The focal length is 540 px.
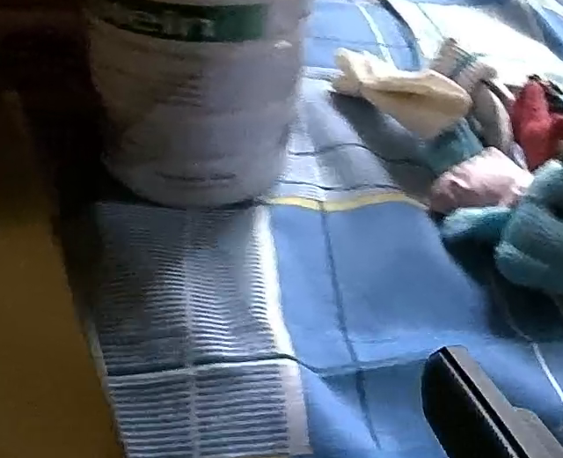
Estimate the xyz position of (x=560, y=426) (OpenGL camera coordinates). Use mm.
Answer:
(132, -92, -216)

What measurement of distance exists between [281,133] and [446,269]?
0.390 ft

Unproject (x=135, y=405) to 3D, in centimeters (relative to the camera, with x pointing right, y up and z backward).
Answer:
(-5.9, -7.4, -21.1)

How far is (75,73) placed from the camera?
0.308 metres

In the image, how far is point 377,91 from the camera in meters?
0.363

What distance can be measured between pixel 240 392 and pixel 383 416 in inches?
2.53

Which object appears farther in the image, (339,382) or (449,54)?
(449,54)

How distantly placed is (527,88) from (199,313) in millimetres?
279

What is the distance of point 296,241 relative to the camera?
291 millimetres

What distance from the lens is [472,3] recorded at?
557 mm

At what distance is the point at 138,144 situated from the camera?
274 mm

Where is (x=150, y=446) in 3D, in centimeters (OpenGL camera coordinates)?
(-4.9, -8.8, -20.0)

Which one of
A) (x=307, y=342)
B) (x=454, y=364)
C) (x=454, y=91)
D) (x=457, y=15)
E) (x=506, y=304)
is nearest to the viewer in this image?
(x=454, y=364)

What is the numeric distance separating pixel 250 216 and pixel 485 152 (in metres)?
0.163

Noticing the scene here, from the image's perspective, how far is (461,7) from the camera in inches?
21.80

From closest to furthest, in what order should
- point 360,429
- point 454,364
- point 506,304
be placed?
point 454,364 → point 360,429 → point 506,304

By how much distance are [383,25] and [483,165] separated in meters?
0.232

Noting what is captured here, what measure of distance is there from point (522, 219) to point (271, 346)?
0.490 ft

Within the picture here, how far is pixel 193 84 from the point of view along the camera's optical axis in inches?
9.59

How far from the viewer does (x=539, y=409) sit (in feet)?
0.729

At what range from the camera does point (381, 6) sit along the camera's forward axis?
53.0 cm

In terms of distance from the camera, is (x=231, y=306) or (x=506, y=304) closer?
(x=231, y=306)

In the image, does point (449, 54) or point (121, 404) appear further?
point (449, 54)
